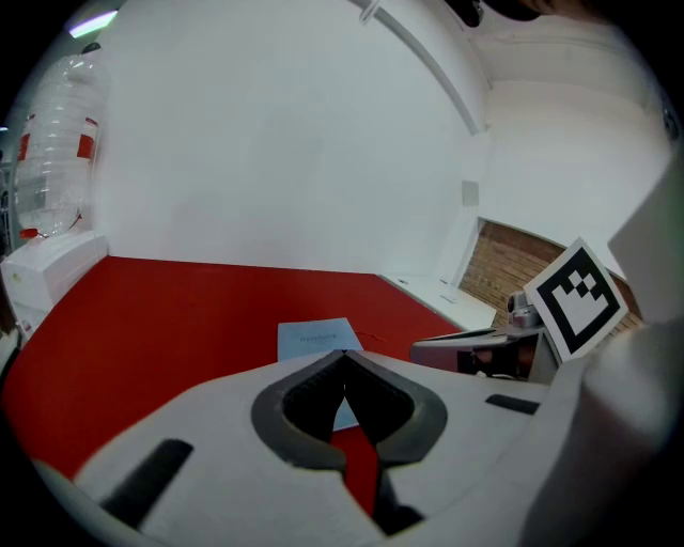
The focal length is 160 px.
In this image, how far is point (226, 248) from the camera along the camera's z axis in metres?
0.46

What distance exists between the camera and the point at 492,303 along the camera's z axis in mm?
1170

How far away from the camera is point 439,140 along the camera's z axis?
762 millimetres

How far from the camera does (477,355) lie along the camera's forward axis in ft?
0.32

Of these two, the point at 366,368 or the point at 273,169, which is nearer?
the point at 366,368

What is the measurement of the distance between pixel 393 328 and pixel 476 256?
1.50 metres

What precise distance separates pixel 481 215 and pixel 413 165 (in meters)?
0.94

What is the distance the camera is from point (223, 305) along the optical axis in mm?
308

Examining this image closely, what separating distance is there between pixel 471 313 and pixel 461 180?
1.09 m

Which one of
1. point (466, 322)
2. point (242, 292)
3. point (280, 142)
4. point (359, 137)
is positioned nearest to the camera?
point (242, 292)

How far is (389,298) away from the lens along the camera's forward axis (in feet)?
2.08

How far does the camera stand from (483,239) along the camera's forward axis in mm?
1262

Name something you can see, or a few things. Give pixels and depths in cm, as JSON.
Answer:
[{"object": "notebook", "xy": [315, 338], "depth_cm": 29.4}]

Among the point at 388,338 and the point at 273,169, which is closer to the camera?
the point at 388,338

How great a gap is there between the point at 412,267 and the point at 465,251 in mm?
670

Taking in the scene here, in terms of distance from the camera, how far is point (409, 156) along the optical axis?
69.6 cm

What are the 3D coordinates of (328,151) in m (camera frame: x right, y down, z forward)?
(-0.052, -0.447, 0.502)

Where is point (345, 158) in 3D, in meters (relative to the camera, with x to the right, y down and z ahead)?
(0.011, -0.447, 0.546)
